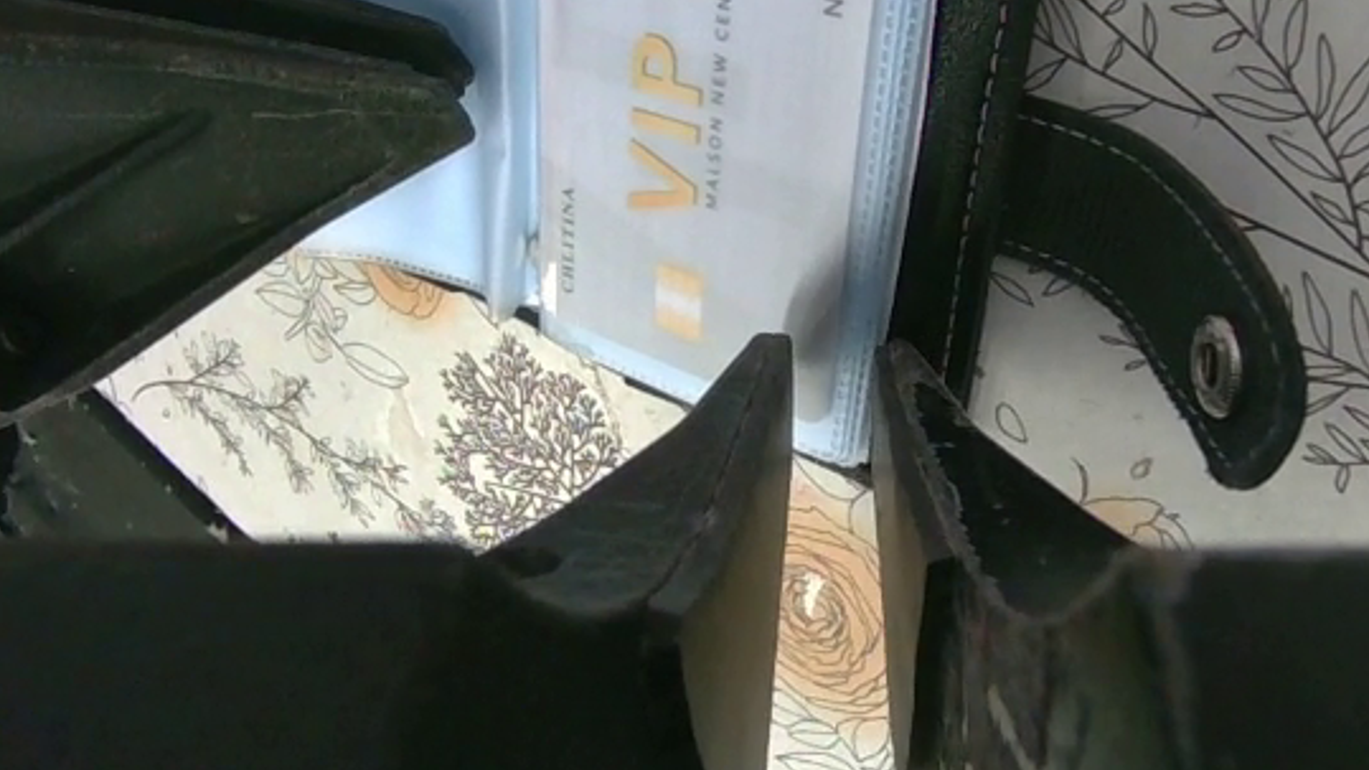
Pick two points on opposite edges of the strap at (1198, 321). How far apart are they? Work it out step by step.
True span ≈ 4.7 cm
Endpoints: (1016, 128), (1299, 428)
Span in the image = √((1299 − 1016)² + (428 − 128)²) = 412 px
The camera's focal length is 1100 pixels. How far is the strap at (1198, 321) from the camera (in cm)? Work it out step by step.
Distance = focal length × true span ÷ span in the image = 1100 × 4.7 ÷ 412 = 12.5 cm
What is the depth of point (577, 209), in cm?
16.8
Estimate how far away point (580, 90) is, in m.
0.16
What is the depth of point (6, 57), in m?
0.14
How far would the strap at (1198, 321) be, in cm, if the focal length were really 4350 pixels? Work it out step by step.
Distance = focal length × true span ÷ span in the image = 4350 × 4.7 ÷ 412 = 49.6 cm
